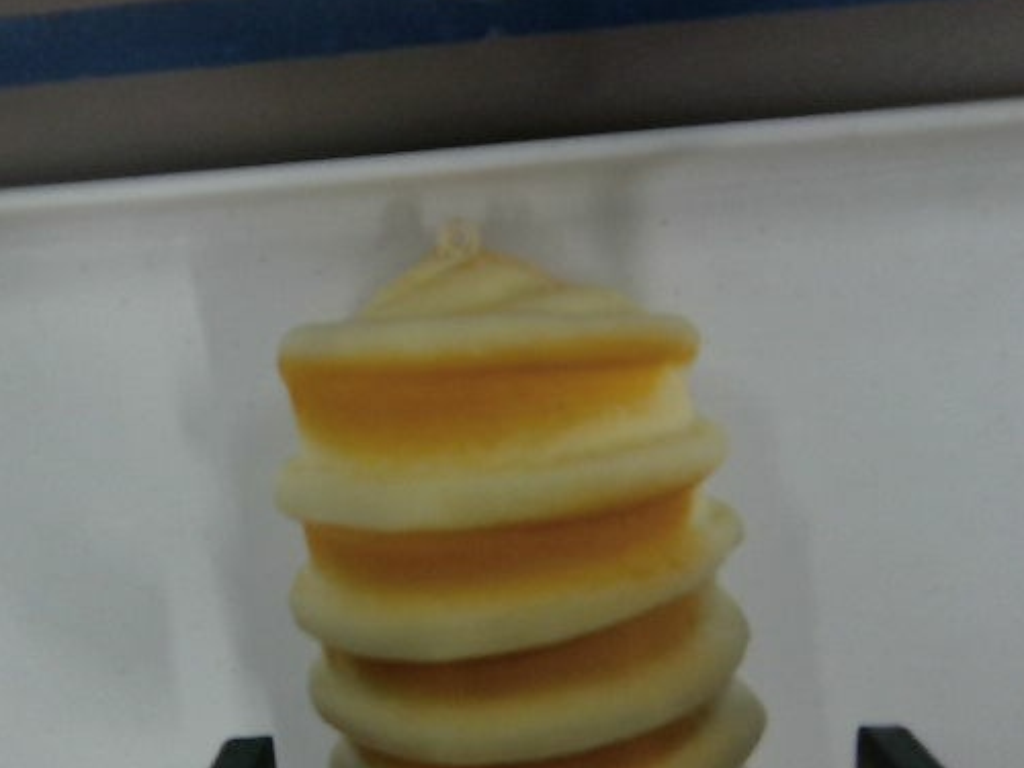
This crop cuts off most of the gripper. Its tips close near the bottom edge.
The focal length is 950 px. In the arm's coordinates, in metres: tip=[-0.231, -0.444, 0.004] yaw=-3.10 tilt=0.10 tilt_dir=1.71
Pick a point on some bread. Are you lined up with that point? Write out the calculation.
Bread: pixel (519, 594)
Where the gripper would land: (559, 752)
Gap right in the picture ≈ -0.007 m
Gap up in the picture ≈ 0.043 m
Picture right, in the arm's axes = (cos(yaw), sin(yaw)) = (cos(-3.10), sin(-3.10)) = (-0.999, -0.042)
Picture up, in the arm's axes = (-sin(yaw), cos(yaw)) = (0.042, -0.999)
Move = gap right * picture right + gap up * picture up = -0.007 * (-0.999, -0.042) + 0.043 * (0.042, -0.999) = (0.009, -0.043) m
Target = tip + move = (-0.231, -0.444) + (0.009, -0.043) = (-0.222, -0.487) m
Distance to move = sqrt(0.009^2 + (-0.043)^2) = 0.044 m
Lined up (within 0.02 m)? 0.044 >= 0.02, so no
